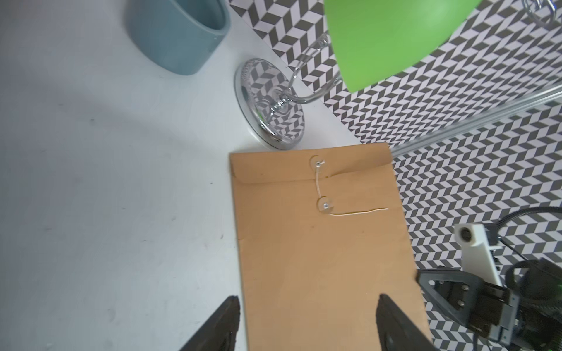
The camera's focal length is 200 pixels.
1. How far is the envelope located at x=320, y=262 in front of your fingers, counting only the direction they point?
It's 12.6 cm.
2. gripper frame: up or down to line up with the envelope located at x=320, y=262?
Move the gripper down.
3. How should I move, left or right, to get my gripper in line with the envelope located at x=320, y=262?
Should be right.
